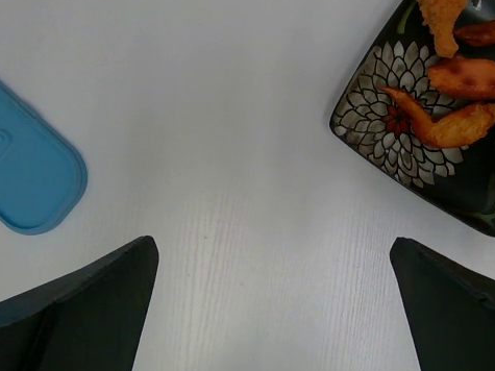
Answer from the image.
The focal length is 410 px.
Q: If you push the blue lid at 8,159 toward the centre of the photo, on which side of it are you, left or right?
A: left
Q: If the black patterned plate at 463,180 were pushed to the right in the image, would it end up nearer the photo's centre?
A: no
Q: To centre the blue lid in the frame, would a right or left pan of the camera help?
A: left
